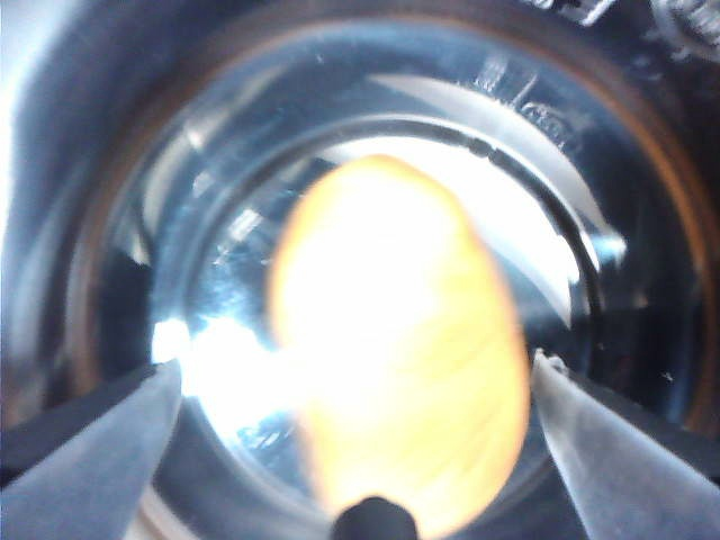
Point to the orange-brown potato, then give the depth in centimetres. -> (394,338), 10.8 centimetres
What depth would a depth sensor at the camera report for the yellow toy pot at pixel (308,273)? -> This photo doesn't show any yellow toy pot.
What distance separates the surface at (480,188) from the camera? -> 16.8 centimetres
